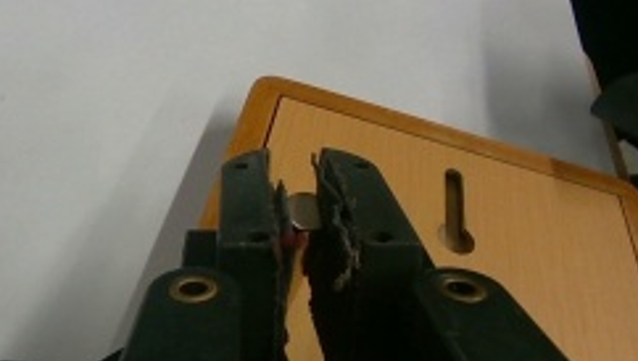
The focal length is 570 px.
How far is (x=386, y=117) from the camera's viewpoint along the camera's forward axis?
0.574 feet

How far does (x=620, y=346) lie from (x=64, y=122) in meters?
0.147

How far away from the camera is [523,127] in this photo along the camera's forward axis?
0.264m

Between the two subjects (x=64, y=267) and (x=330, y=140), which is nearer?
(x=64, y=267)

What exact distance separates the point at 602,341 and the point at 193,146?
11.4 cm

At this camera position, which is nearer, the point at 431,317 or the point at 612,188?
the point at 431,317

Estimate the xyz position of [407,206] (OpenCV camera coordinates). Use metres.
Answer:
(0.022, 0.007, 0.149)

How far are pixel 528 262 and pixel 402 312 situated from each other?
0.082m

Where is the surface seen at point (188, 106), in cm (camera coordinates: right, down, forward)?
(-4.2, -2.4, 17.9)

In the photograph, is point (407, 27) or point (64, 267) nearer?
point (64, 267)

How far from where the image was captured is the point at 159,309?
0.063 meters

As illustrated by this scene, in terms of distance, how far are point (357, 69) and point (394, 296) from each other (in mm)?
171

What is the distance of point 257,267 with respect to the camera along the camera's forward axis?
0.074 meters

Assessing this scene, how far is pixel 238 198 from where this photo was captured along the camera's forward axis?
0.084 m

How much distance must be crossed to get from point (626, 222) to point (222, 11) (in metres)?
0.151

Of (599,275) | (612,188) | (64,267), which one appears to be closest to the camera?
(64,267)

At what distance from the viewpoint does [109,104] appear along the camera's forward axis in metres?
0.165

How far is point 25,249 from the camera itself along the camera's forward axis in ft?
0.415

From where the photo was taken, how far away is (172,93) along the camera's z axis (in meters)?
0.179

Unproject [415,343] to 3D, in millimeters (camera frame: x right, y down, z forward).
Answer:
(11, 19, 70)

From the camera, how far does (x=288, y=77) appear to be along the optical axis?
0.211 m

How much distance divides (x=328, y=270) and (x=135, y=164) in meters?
0.092

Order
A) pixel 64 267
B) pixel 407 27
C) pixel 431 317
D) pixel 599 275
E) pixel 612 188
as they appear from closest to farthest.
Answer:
pixel 431 317, pixel 64 267, pixel 599 275, pixel 612 188, pixel 407 27
